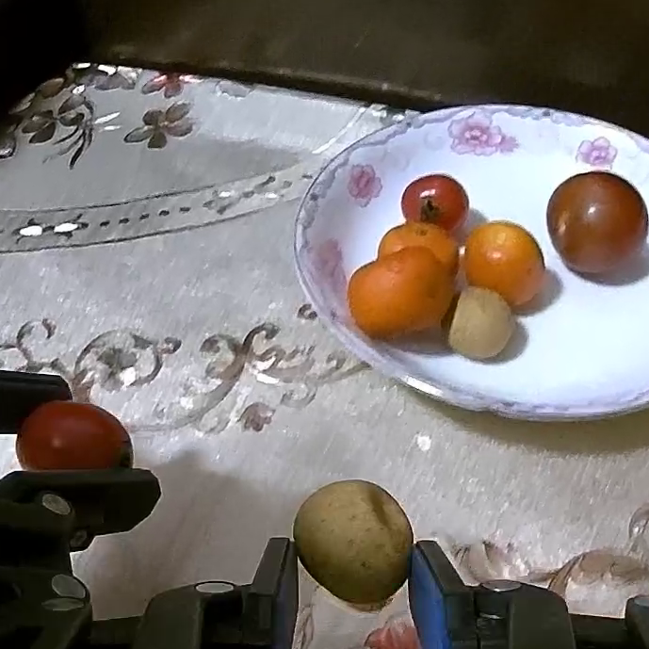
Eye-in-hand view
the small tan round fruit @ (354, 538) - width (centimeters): 2.6
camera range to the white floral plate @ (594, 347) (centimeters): 24.9
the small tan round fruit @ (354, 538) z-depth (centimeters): 13.5
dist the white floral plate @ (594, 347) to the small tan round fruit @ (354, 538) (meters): 0.152
